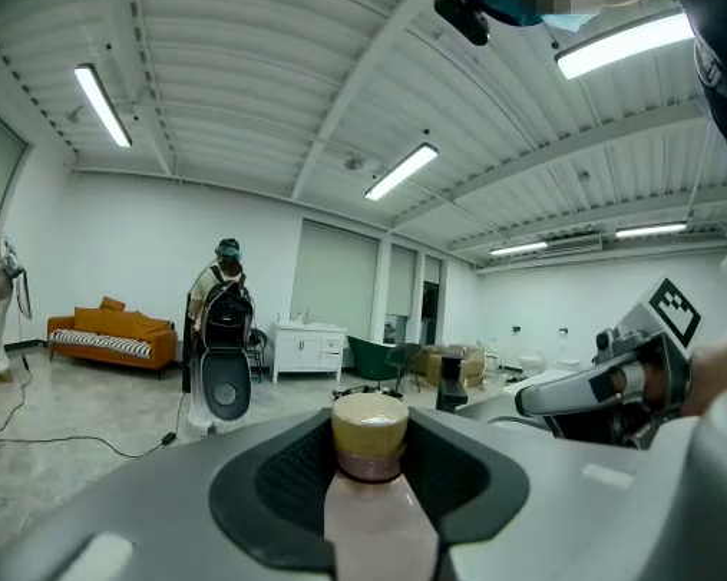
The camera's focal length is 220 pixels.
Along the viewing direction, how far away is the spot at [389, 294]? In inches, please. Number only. 164.6
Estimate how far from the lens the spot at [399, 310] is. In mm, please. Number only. 4272
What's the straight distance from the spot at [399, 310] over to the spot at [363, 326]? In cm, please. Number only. 88.1
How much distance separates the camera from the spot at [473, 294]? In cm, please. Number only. 503.8
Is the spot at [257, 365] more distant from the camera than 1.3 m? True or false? True.
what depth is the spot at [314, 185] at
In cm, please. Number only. 301.1
